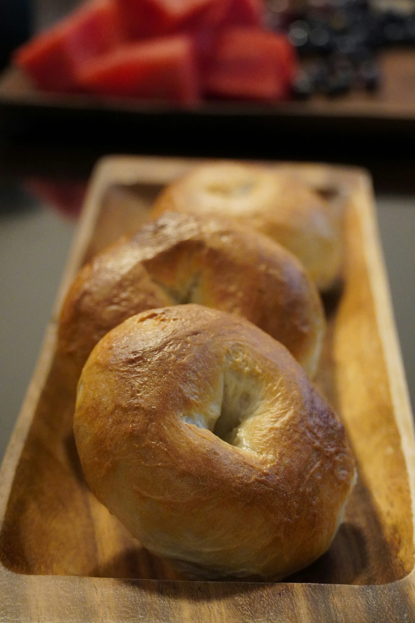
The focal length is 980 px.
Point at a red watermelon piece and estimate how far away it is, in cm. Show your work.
Location: (145, 71)
Endpoints: (77, 76), (195, 67)
Size in pixels = √((195 - 77)² + (76 - 67)²) = 118 px
Physical size ≈ 7.1 cm
Depth = focal length · physical size / size in pixels = 980 · 7.1 / 118 = 59.0 cm
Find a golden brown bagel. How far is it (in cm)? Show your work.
Location: (211, 444)
Endpoints: (101, 339), (325, 549)
Size in pixels = √((325 - 101)² + (549 - 339)²) = 307 px
Physical size ≈ 9.5 cm
Depth = focal length · physical size / size in pixels = 980 · 9.5 / 307 = 30.3 cm
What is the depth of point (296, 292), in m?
0.371
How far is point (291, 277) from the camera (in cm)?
37.2
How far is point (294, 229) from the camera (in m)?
0.426
